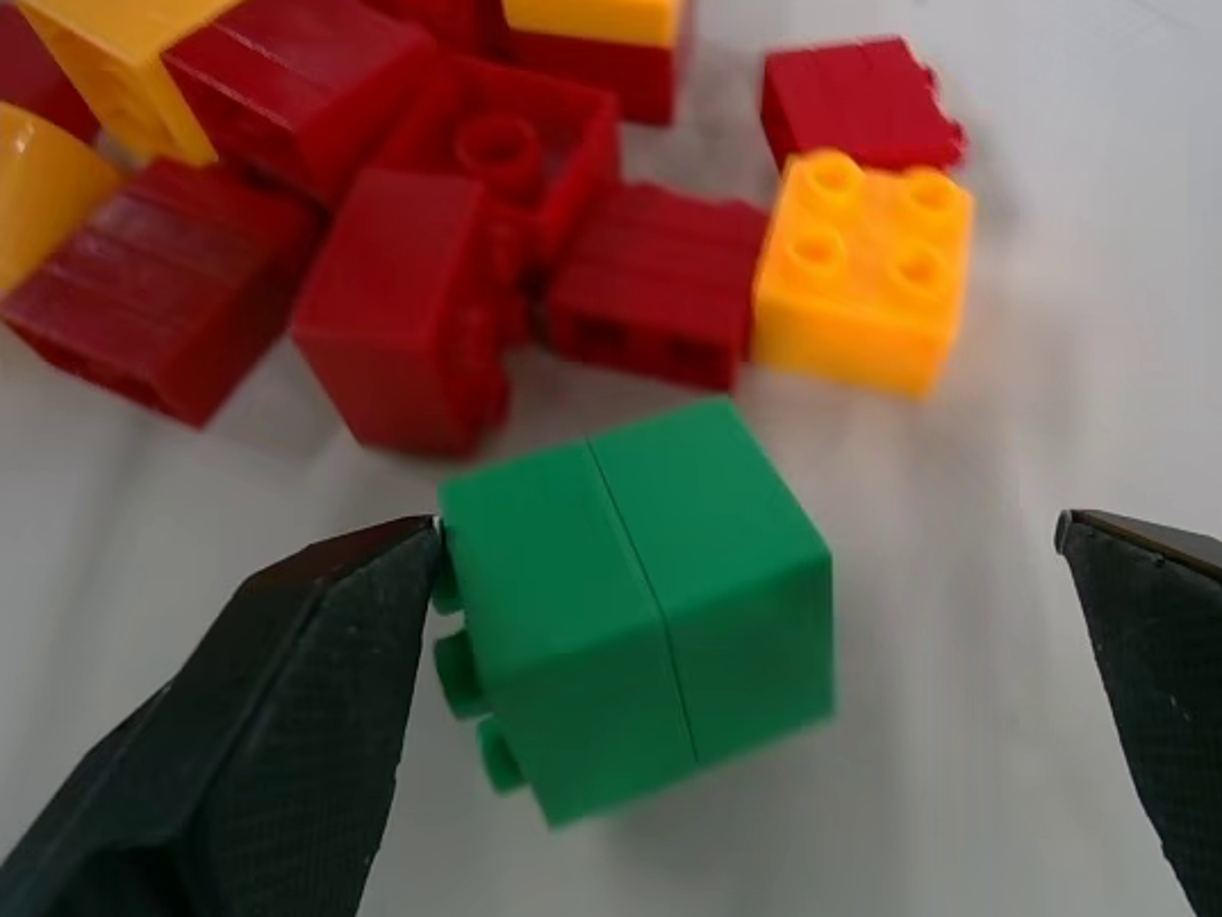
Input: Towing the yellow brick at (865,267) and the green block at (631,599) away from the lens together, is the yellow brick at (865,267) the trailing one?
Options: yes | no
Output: no
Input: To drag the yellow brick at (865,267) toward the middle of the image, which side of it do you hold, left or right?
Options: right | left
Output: left
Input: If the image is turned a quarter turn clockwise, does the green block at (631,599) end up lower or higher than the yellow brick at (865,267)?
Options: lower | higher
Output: higher
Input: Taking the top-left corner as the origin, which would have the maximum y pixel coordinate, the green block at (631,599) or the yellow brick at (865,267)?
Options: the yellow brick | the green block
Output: the green block
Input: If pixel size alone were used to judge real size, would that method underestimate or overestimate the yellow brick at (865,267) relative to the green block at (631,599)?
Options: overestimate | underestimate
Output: underestimate
